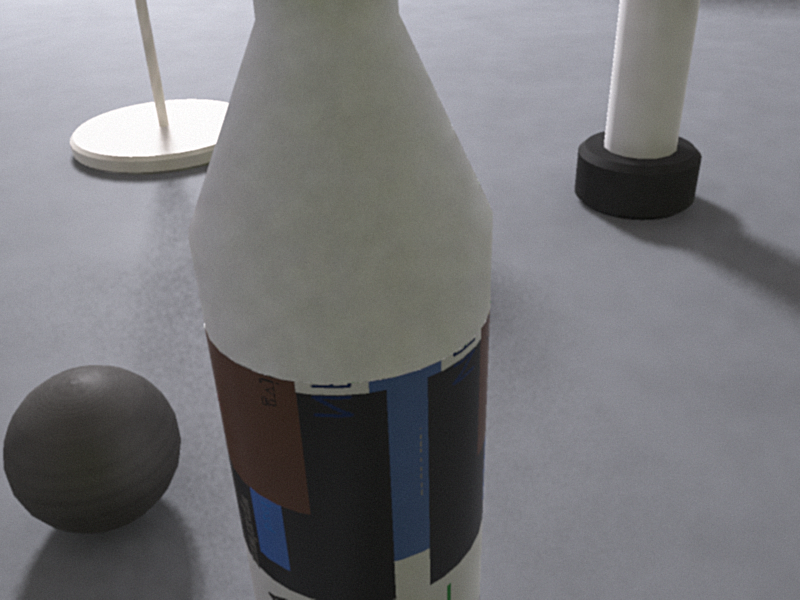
> Taking depth into account, what's the distance between the ball near (91,449) and pixel (605,138)? I need it in cm.
35.8 centimeters
> Say the depth of the ball near (91,449). I need it in cm.
24.3 centimeters
> Relative to the camera, is pixel (727,345) nearer than pixel (143,464)? Reply YES or NO.
NO
> Can you tell if pixel (701,330) is closer to the camera than pixel (618,95)? Reply YES or NO.
YES
